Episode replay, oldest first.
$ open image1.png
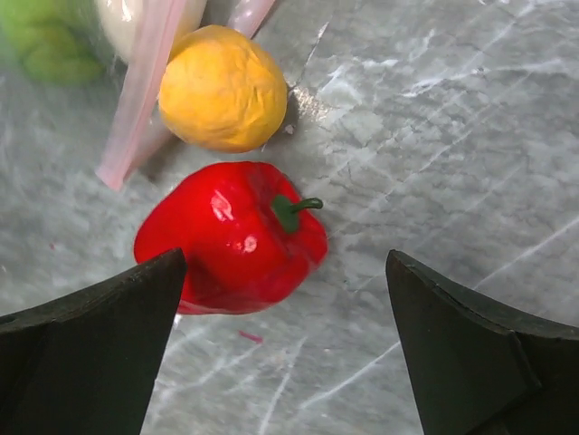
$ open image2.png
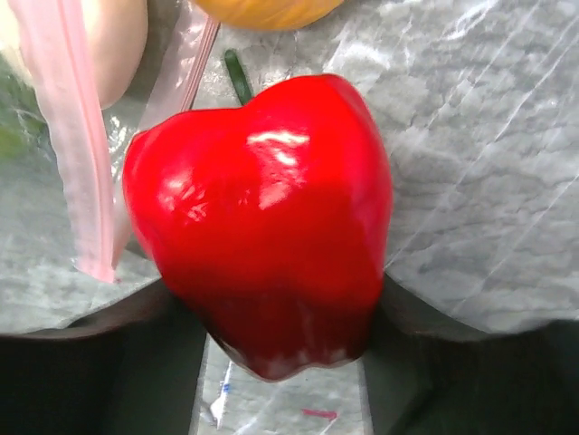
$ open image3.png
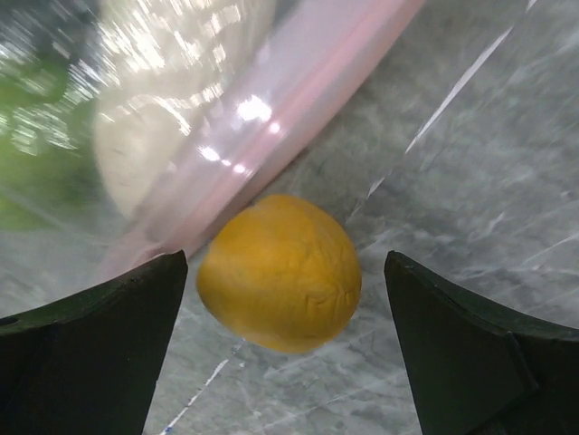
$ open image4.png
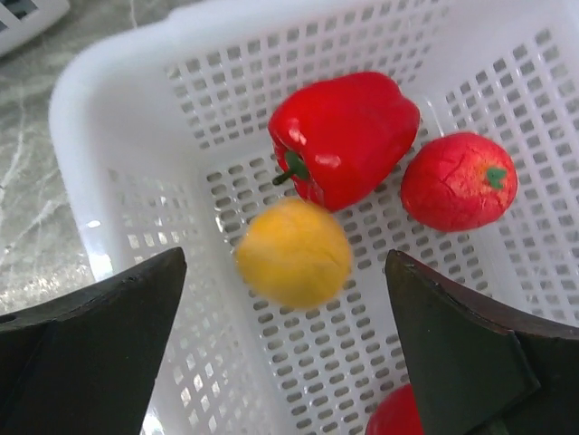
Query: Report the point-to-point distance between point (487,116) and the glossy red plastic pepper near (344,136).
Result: 0.116 m
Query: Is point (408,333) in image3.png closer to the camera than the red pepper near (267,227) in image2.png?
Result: no
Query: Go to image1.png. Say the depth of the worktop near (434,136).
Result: 0.196 m
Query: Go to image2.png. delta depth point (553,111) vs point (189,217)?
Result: 0.052 m
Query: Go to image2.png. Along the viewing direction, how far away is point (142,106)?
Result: 0.150 m
